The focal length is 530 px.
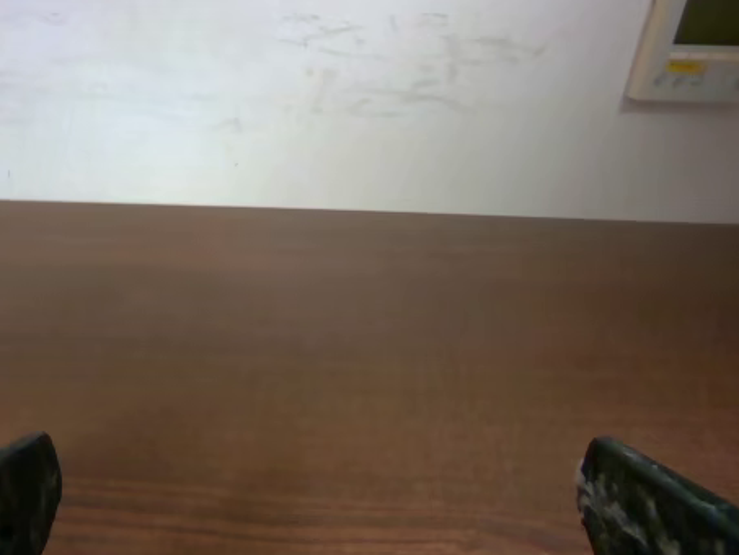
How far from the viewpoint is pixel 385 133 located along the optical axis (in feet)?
1.92

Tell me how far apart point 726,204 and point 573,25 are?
0.965ft

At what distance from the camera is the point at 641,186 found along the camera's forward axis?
640mm

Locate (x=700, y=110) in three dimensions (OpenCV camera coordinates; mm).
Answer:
(353, -179, 600)

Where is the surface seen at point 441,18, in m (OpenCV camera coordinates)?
(0.070, -0.256, 0.532)

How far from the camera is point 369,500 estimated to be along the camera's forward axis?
28.5 cm

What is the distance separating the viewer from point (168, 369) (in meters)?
0.36

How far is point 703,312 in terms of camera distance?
0.49 metres

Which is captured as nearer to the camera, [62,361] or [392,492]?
[392,492]

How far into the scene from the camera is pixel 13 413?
310mm

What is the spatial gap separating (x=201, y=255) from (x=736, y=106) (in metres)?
0.58

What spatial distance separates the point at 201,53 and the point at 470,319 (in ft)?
1.23

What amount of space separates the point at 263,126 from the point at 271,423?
0.36 metres

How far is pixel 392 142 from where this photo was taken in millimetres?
591

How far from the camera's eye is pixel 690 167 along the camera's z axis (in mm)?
632

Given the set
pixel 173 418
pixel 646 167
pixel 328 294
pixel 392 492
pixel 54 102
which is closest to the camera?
pixel 392 492

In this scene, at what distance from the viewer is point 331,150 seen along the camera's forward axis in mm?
589

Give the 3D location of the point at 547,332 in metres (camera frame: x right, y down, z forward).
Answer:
(0.142, 0.044, 0.442)

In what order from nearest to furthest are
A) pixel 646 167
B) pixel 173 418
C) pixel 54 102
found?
pixel 173 418
pixel 54 102
pixel 646 167

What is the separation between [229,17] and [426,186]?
277 millimetres

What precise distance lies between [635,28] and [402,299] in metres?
0.37

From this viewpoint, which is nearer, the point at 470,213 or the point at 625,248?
the point at 625,248

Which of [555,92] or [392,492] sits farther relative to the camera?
[555,92]
